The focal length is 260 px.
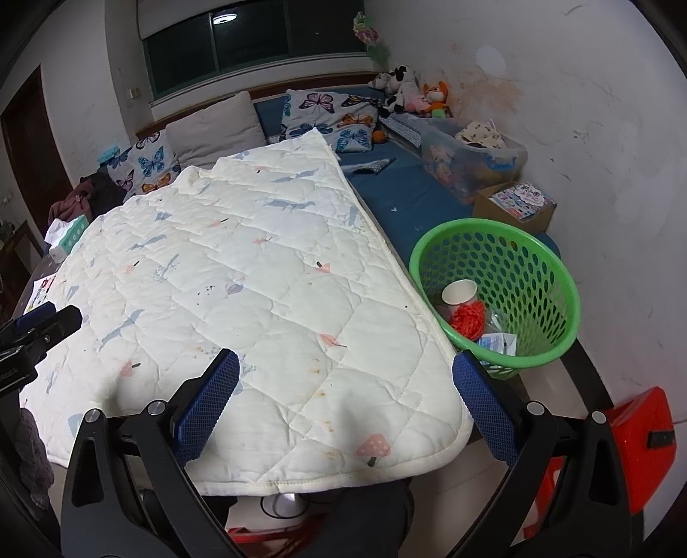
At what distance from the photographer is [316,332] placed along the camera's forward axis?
0.25 metres

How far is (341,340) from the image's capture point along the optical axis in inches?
9.44

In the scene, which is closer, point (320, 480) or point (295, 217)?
point (320, 480)

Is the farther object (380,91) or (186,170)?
(380,91)

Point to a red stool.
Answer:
(639, 447)

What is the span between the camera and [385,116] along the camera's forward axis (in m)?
1.45

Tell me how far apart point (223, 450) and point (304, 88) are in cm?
206.4

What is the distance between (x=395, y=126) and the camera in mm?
1369

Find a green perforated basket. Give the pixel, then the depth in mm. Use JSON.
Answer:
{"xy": [536, 274], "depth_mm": 373}

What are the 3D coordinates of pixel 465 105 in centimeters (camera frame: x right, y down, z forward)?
(59.9, -85.5, 102.6)

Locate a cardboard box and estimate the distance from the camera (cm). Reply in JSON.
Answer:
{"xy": [515, 204], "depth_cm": 77.5}

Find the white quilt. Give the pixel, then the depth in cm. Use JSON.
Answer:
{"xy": [241, 266], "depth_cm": 31.9}

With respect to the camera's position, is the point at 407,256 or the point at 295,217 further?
the point at 407,256

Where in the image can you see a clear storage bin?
[472,158]

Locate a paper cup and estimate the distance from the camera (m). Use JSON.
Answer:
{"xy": [459, 293], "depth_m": 0.441}

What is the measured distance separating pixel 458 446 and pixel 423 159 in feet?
3.92

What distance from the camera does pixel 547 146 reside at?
669mm

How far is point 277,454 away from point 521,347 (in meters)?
0.44

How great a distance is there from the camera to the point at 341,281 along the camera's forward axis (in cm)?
28.9

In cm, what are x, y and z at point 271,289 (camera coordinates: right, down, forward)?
(-8.4, 1.5, 28.9)

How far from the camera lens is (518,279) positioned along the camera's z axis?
0.41 metres

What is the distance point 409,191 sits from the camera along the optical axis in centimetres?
100.3

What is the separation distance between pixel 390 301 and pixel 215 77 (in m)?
2.51
